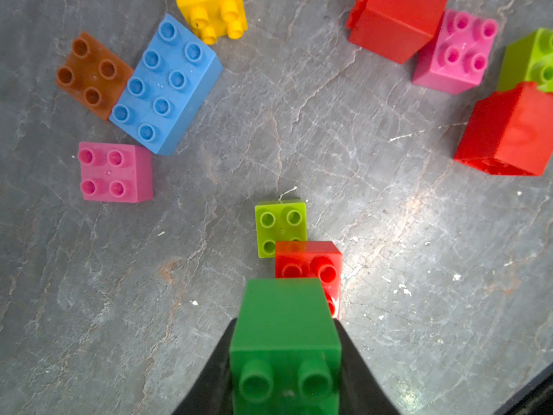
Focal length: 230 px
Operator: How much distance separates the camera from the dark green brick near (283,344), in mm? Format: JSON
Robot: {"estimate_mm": 67}
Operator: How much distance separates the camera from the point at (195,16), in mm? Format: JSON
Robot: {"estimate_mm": 119}
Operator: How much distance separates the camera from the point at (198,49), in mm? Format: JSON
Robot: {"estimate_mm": 129}
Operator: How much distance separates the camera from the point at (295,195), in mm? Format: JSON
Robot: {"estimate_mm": 161}
